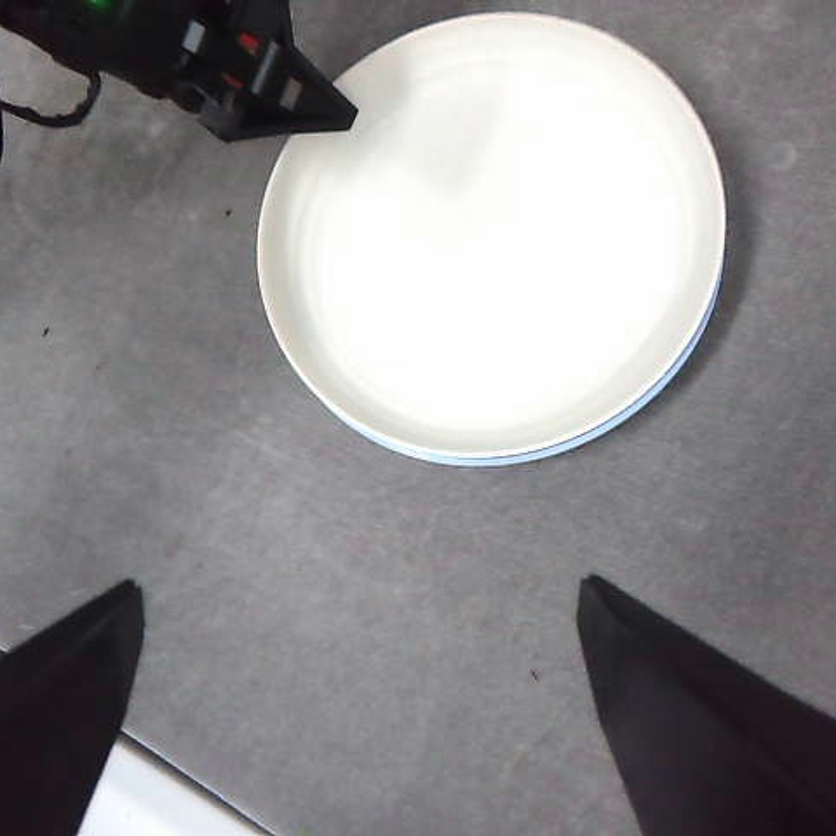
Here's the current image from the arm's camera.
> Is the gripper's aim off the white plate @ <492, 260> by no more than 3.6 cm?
no
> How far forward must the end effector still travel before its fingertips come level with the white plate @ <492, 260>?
10.9 in
